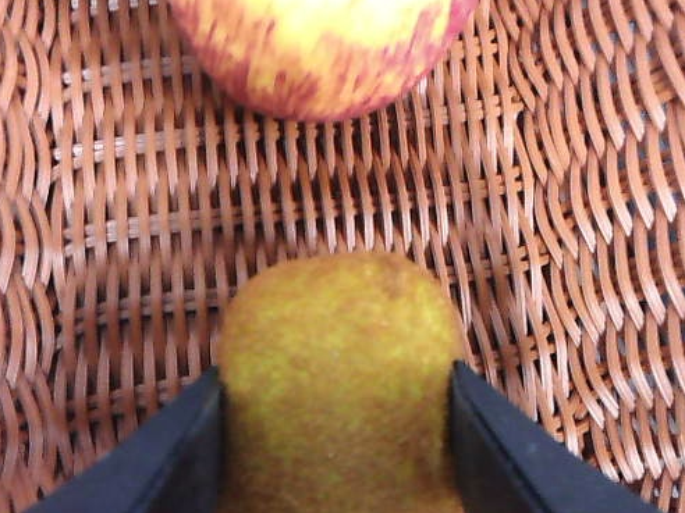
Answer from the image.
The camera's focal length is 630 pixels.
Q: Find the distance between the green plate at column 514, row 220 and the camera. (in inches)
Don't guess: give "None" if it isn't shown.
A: None
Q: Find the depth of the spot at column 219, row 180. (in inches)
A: 6.6
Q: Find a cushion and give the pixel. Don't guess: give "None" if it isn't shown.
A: None
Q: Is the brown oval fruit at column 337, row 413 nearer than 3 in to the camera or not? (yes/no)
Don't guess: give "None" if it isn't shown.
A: No
